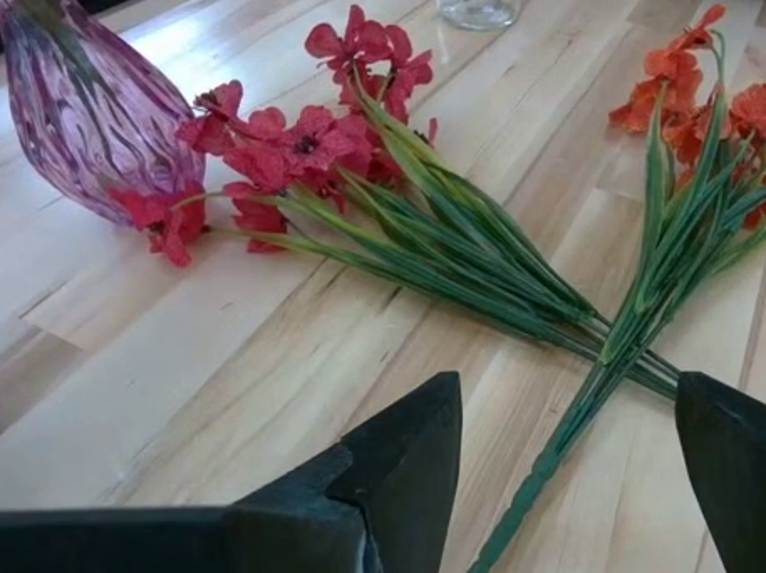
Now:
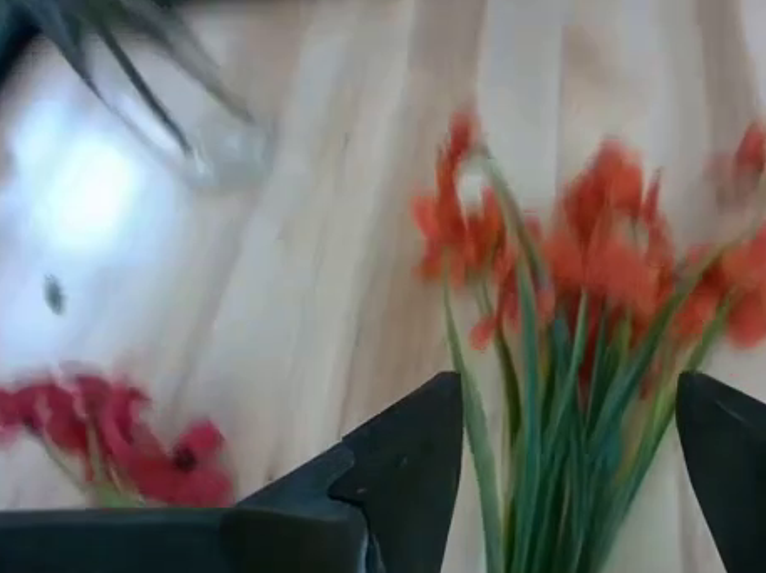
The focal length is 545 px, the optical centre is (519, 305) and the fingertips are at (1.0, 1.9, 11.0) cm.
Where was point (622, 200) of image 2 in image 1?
out of view
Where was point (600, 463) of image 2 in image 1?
[727, 227]
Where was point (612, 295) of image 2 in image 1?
out of view
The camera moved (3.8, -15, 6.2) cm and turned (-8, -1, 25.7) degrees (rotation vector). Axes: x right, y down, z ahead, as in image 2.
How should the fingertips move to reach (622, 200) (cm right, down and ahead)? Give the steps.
Same point in image 1: out of view, so can't triangulate
Estimated depth ≈ 17.3 cm
Right of the camera = (x − centre x) × depth / focal length = (622 − 519) × 17.3 / 545 = 3.3 cm
Down from the camera = (y − centre y) × depth / focal length = (200 − 305) × 17.3 / 545 = -3.3 cm
Offset = (right, down, depth) − fingertips = (3.3, -3.3, 17.3) − (1.0, 1.9, 11.0) = (2.3, -5.2, 6.3) cm
Between the fingers? no
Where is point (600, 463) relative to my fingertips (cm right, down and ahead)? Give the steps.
Same point in image 1: (727, 227)
Lens distortion: small
Without the rotation = (727, 227) rotated by (8, 1, -25.7) degrees = (672, 59)
Parallax in y = 59 − 463 = -404 px
Pixels from centre = 59 − 305 = -246 px
Depth = (focal length × move down − pixels from centre × move ahead) / parallax = (545 × (-15) − (-246) × 6.2) / (-404) = (-8175 − (-1525.2)) / (-404) = -6649.8 / (-404) = 16.5 cm
Right of the camera = (x − centre x) × depth / focal length = (600 − 519) × 16.5 / 545 = 2.5 cm
Down from the camera = (y − centre y) × depth / focal length = (463 − 305) × 16.5 / 545 = 4.8 cm
Offset = (right, down, depth) − fingertips = (2.5, 4.8, 16.5) − (1.0, 1.9, 11.0) = (1.5, 2.9, 5.5) cm
Between the fingers? no
